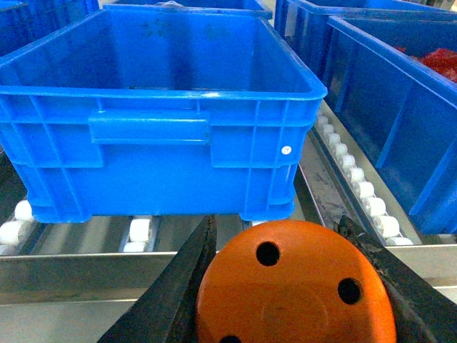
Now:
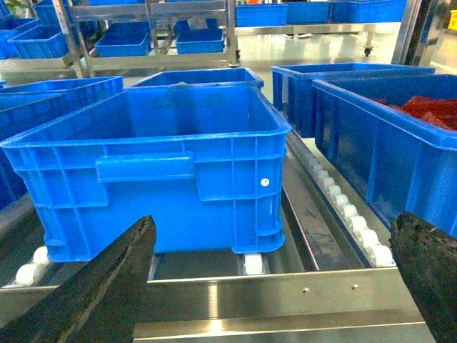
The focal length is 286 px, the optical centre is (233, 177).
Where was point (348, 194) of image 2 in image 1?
[355, 155]
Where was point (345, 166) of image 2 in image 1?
[354, 122]
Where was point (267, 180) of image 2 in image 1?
[289, 148]
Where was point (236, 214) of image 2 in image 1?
[250, 183]
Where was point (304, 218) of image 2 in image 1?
[315, 183]
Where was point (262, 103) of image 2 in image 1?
[280, 46]
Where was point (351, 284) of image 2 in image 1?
hidden
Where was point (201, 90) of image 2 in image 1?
[199, 17]
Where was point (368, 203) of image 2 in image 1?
[378, 168]
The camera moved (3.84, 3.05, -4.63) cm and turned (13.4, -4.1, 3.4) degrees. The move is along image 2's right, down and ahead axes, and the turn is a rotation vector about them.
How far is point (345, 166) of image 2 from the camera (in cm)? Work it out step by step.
Match in image 1: (354, 122)
Lens distortion: small
Corrected for the turn = (354, 122) rotated by (-13.4, 4.1, -3.4) degrees = (375, 181)
Parallax in x = 375 - 345 = 30 px
Pixels from centre = 375 - 233 = 142 px
Depth = (focal length * move right - pixels from centre * move ahead) / parallax = (286 * 3.84 - 142 * (-4.63)) / 30 = (1098.24 - (-657.46)) / 30 = 1755.7 / 30 = 58.5 cm
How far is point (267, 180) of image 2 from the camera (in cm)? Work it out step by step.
Match in image 1: (289, 148)
Lens distortion: small
Corrected for the turn = (289, 148) rotated by (-13.4, 4.1, -3.4) degrees = (311, 211)
Parallax in x = 311 - 267 = 44 px
Pixels from centre = 311 - 233 = 78 px
Depth = (focal length * move right - pixels from centre * move ahead) / parallax = (286 * 3.84 - 78 * (-4.63)) / 44 = (1098.24 - (-361.14)) / 44 = 1459.38 / 44 = 33.2 cm
